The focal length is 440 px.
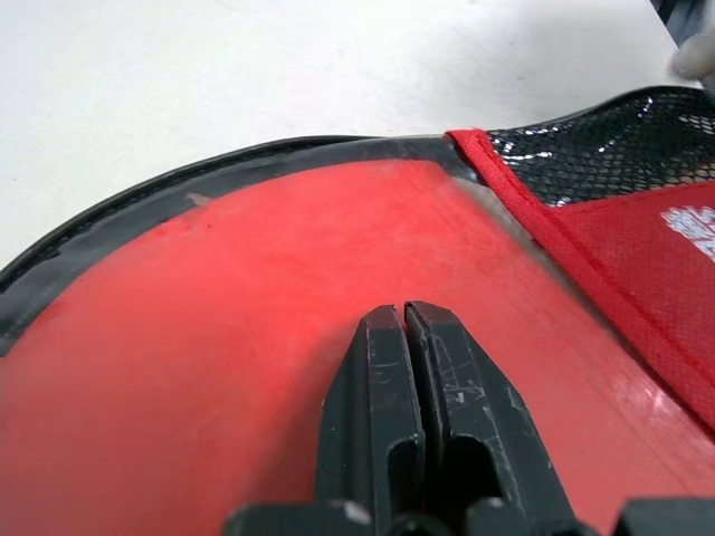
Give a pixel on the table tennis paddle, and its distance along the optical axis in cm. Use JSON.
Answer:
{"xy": [223, 370], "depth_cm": 10.0}

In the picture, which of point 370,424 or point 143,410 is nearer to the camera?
point 370,424

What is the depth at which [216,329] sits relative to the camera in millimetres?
107

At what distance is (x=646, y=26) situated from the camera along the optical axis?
0.276 metres

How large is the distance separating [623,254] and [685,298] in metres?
0.019

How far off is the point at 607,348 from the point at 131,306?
117 millimetres

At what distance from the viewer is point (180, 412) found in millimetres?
94

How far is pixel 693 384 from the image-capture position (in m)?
0.103

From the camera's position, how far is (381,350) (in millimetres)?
75

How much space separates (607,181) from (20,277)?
0.552 ft

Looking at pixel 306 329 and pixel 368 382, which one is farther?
pixel 306 329

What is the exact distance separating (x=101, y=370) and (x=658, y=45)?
327 mm

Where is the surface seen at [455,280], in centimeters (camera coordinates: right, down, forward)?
(2.6, 0.2, 11.6)

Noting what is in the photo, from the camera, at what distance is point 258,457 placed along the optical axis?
3.44 inches

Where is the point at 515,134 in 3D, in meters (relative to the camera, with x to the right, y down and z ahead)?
(0.053, -0.046, 0.146)

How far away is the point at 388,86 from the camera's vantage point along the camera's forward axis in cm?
22.1

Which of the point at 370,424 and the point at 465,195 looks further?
the point at 465,195

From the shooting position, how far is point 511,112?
0.209 metres
